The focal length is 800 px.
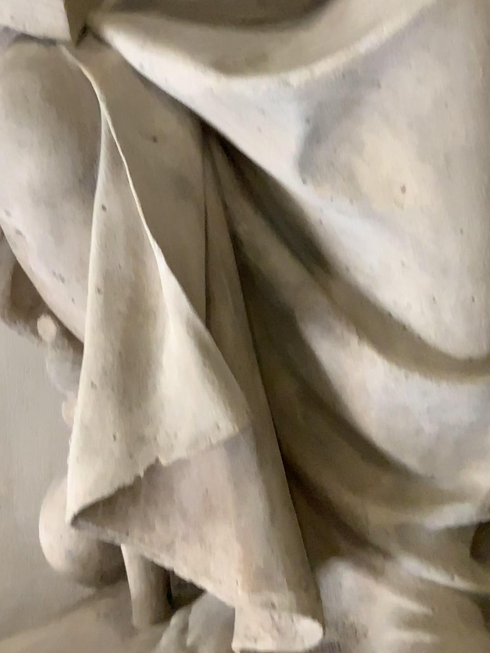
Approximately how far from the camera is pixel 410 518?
1.22 metres

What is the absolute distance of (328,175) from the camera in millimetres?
1068

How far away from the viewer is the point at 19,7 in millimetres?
1226

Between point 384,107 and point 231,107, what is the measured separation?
0.21 metres

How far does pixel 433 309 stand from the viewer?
3.63 feet

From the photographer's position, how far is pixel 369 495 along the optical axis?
4.09 feet

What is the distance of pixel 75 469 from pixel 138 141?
462 millimetres

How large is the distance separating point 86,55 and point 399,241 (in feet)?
1.81

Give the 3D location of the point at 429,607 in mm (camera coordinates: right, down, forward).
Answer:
(279, 424, 1209)

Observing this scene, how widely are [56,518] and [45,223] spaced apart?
736 millimetres

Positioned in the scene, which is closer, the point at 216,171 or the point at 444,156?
the point at 444,156

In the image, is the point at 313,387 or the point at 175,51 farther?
the point at 313,387

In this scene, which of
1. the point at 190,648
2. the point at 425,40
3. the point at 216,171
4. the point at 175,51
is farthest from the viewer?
the point at 190,648

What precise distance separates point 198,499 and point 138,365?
0.21 m

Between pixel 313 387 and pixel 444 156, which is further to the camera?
pixel 313 387

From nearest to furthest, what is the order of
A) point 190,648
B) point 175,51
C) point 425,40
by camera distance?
1. point 425,40
2. point 175,51
3. point 190,648

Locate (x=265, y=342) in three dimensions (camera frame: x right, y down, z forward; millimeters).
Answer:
(32, 25, 1260)

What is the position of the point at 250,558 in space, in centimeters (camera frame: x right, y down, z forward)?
(1, 32, 110)

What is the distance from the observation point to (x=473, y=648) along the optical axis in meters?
1.20

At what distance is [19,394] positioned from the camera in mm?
2296

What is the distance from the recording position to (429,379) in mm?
1120

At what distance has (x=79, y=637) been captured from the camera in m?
1.50

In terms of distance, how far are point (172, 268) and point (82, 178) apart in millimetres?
219
